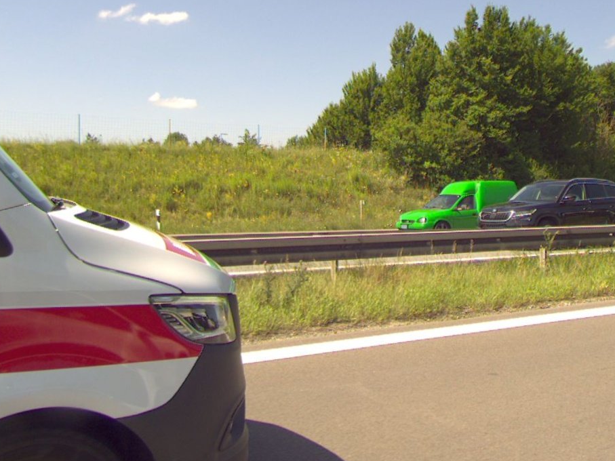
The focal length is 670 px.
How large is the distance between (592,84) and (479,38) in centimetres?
852

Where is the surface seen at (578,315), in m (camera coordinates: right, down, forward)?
(3.09, 0.89, 7.37)

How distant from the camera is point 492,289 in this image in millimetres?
8265

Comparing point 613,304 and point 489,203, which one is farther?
point 489,203

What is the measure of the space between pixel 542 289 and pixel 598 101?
168ft

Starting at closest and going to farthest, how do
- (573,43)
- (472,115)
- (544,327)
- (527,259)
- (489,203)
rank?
1. (544,327)
2. (527,259)
3. (489,203)
4. (472,115)
5. (573,43)

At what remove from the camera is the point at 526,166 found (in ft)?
137

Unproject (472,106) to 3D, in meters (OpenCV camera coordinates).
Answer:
(10.61, -7.21, 39.77)

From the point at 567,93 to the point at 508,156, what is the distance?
6.48 meters

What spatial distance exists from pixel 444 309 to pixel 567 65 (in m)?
40.9

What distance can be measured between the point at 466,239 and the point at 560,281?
1363 mm

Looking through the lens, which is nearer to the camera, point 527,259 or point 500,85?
point 527,259

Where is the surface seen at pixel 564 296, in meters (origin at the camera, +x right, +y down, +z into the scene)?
(3.40, 0.80, 8.52)

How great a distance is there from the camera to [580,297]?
8.43 meters

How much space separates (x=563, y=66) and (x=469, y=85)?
299 inches

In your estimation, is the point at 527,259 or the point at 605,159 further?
the point at 605,159

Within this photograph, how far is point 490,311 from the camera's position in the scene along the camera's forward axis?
743cm

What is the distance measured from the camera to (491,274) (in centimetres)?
890

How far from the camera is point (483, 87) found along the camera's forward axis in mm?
43985

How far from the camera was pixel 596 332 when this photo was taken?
6.62m

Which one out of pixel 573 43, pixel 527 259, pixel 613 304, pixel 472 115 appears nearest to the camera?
pixel 613 304

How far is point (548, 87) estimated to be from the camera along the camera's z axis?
1689 inches

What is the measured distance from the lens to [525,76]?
44951mm
